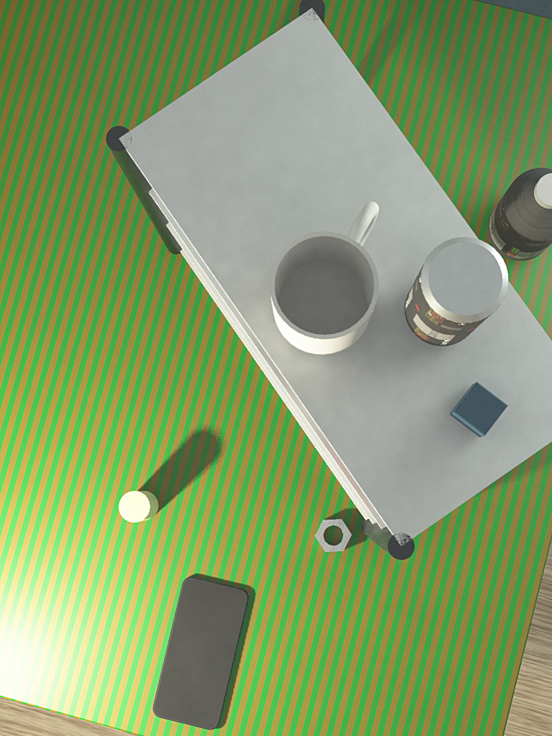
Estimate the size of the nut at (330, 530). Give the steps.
Real span ≈ 3.7 cm
Endpoints: (323, 520), (343, 551)
Span in pixels = √((343 - 323)² + (551 - 520)²) = 37 px
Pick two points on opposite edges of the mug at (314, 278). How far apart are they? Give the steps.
Real span ≈ 6.9 cm
Endpoints: (270, 278), (377, 278)
Span in pixels = 377 - 270 = 107 px
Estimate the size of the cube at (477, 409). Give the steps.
Real span ≈ 2.9 cm
Endpoints: (465, 426), (491, 393)
Span in pixels = √((491 - 465)² + (426 - 393)²) = 42 px
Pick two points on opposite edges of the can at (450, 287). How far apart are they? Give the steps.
Real span ≈ 5.0 cm
Endpoints: (425, 262), (483, 320)
Span in pixels = √((483 - 425)² + (320 - 262)²) = 82 px
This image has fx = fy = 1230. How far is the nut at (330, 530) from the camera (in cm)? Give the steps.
Depth = focal length × real span / span in pixels = 1230 × 3.7 / 37 = 123.0 cm
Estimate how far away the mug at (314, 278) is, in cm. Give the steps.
Depth = focal length × real span / span in pixels = 1230 × 6.9 / 107 = 79.3 cm
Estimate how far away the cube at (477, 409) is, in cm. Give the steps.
Depth = focal length × real span / span in pixels = 1230 × 2.9 / 42 = 84.9 cm
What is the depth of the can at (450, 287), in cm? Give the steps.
Depth = focal length × real span / span in pixels = 1230 × 5.0 / 82 = 75.0 cm
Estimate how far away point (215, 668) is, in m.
1.247
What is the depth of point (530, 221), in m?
1.154
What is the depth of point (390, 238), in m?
0.887
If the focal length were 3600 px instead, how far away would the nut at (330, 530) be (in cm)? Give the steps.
Depth = focal length × real span / span in pixels = 3600 × 3.7 / 37 = 360.0 cm
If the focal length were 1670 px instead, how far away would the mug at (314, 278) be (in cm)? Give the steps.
Depth = focal length × real span / span in pixels = 1670 × 6.9 / 107 = 107.7 cm
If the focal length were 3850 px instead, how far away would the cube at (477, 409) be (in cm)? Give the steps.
Depth = focal length × real span / span in pixels = 3850 × 2.9 / 42 = 265.8 cm
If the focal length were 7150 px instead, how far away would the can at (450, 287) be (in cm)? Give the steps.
Depth = focal length × real span / span in pixels = 7150 × 5.0 / 82 = 436.0 cm
